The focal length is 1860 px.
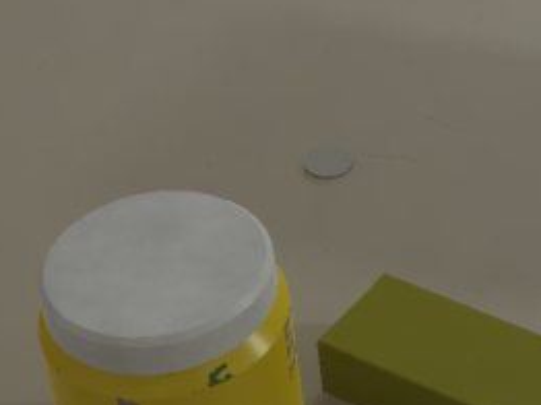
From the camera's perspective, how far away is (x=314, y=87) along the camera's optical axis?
2.640 feet

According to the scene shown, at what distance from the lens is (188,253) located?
574 mm

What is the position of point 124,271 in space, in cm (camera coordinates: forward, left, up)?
(57.0, 4.4, -2.1)

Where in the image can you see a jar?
(174,372)

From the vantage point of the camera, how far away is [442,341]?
25.02 inches

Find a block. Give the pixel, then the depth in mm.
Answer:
[508,397], 612 mm

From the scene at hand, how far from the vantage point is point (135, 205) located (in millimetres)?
595

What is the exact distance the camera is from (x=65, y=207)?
2.480 ft

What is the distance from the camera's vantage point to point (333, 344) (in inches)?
25.21

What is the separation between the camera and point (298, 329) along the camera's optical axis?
0.685 meters

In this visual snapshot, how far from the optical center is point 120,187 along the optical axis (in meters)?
0.763
